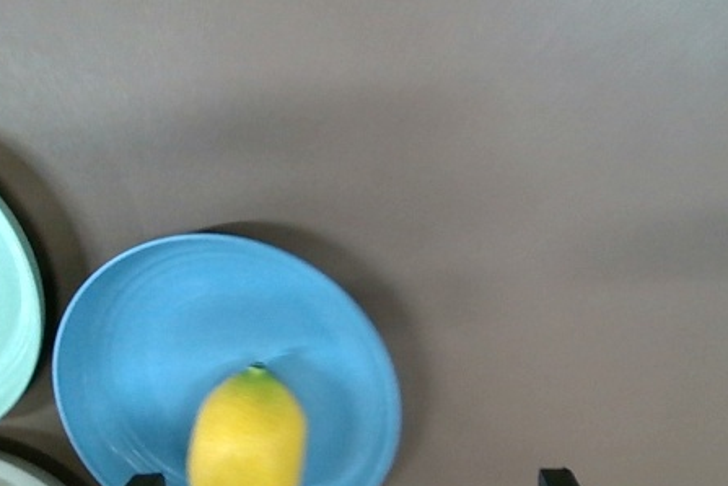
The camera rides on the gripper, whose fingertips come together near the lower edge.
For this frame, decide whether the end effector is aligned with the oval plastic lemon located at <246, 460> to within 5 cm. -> no
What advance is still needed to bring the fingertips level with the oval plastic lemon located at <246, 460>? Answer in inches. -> 5.9 in
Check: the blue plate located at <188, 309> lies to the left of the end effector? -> yes
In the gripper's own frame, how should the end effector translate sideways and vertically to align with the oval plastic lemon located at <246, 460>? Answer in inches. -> left: 2.5 in, down: 2.5 in
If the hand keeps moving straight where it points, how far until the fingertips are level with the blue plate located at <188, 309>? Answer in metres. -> 0.200 m
